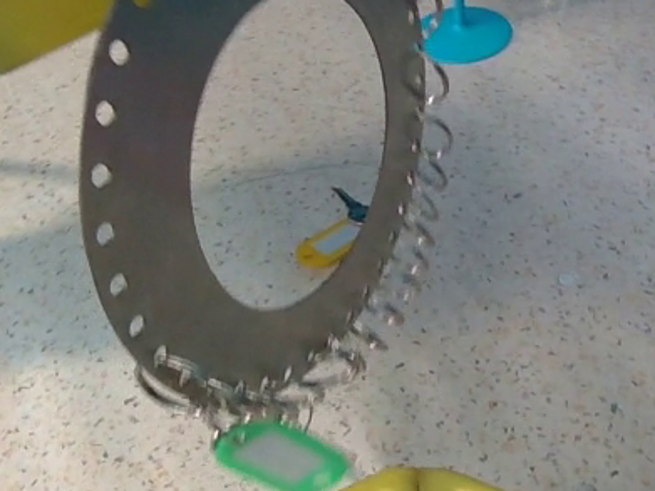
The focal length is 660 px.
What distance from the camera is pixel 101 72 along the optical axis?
124mm

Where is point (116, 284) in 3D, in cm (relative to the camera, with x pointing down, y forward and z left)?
(0.8, 13.5, 4.1)

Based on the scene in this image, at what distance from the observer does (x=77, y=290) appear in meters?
0.38

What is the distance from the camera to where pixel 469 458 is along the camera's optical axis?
26.7 centimetres

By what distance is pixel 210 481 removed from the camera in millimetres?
285

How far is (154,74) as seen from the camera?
0.435ft

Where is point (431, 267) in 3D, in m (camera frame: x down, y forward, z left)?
(0.011, 0.340, -0.055)

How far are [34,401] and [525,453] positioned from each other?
0.764ft

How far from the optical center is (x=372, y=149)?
410mm

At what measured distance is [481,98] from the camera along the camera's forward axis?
16.76 inches

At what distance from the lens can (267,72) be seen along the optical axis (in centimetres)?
49.0

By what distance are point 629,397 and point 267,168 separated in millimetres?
250

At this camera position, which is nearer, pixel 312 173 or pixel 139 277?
pixel 139 277

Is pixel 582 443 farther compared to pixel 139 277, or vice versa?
pixel 582 443

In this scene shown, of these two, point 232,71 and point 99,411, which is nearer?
point 99,411

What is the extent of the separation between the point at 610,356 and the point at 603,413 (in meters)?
0.03

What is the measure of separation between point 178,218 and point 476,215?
24.1cm

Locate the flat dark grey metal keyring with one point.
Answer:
(139, 186)
